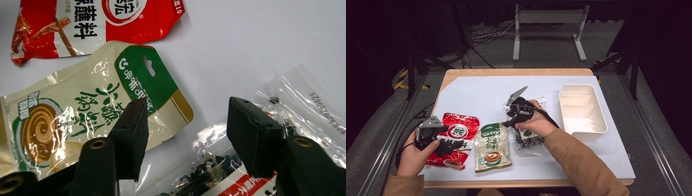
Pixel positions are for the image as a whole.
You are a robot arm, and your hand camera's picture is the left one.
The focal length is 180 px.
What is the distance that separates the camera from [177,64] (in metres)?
0.195

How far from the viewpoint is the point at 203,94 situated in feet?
0.586

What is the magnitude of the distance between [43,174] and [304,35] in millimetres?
287

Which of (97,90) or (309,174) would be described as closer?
(309,174)

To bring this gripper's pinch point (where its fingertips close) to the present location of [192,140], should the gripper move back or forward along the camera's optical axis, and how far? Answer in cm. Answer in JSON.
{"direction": "forward", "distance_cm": 5.0}

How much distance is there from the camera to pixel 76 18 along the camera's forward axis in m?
0.224

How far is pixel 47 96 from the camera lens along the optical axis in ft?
0.584

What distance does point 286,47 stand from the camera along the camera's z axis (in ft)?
0.627

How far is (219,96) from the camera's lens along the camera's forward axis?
17.6 cm

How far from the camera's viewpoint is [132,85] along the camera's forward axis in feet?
0.555

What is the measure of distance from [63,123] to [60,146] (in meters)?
0.021

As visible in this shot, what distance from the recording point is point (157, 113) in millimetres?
155

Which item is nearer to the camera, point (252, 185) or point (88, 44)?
point (252, 185)

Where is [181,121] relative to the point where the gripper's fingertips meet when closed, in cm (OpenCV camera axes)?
(-0.2, 1.2, 2.9)

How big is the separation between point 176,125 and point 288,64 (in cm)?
13.6

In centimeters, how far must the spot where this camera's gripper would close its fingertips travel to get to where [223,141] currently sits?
5.6

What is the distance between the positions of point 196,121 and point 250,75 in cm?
7.4

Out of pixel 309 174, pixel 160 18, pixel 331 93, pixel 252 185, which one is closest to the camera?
pixel 309 174

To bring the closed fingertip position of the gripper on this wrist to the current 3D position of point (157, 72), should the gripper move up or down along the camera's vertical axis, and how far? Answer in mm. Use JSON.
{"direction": "up", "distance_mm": 29}

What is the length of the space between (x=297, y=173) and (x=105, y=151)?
0.063 meters

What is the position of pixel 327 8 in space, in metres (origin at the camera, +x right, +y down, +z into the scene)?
(0.181, -0.104, 0.206)

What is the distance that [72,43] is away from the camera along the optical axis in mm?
209

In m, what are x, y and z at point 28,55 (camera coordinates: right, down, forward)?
(-0.175, -0.051, 0.213)

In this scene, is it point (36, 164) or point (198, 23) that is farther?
point (198, 23)

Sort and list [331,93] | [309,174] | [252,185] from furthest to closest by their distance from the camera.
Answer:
[331,93] → [252,185] → [309,174]

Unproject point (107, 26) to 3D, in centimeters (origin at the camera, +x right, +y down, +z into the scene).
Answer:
(-8.3, -9.0, 22.3)

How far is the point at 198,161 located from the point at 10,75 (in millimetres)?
236
